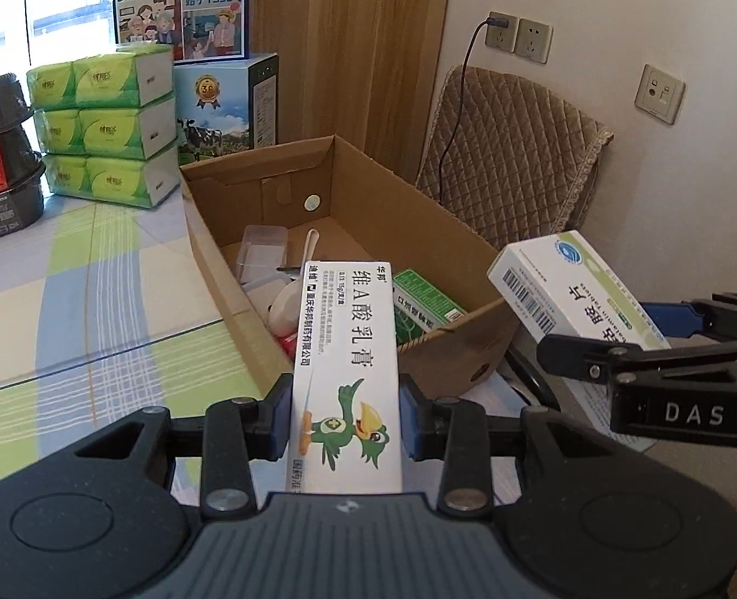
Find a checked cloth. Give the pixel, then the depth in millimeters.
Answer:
(55,292), 408 millimeters

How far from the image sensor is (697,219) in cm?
52.7

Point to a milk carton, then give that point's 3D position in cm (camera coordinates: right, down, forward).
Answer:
(227, 106), at (-21.3, -29.4, 54.6)

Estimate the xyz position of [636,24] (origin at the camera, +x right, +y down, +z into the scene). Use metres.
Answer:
(0.477, -0.470, 0.474)

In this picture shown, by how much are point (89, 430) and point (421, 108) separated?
97.6 cm

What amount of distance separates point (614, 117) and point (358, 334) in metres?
0.72

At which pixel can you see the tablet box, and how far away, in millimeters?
[569, 292], 178 millimeters

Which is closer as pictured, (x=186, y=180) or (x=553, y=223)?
(x=186, y=180)

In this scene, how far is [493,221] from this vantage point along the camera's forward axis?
0.83 meters

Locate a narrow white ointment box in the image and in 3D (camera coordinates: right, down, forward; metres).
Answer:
(347, 363), at (-0.007, 0.022, 0.143)

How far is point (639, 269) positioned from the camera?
661 millimetres

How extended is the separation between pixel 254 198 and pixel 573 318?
418 mm

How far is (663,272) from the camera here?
0.62 metres

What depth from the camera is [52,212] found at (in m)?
0.53

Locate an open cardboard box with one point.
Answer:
(268, 319)

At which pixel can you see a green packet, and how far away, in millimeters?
(424, 305), 388 millimeters

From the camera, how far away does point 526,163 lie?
731 millimetres

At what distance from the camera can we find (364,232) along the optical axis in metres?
0.52

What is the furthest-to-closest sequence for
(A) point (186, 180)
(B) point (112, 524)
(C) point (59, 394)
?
(A) point (186, 180) > (C) point (59, 394) > (B) point (112, 524)

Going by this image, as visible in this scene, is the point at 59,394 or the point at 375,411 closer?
the point at 375,411

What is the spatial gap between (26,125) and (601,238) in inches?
41.74

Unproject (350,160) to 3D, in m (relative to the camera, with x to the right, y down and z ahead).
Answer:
(-0.022, -0.173, 0.488)

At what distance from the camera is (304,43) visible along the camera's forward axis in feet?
2.23
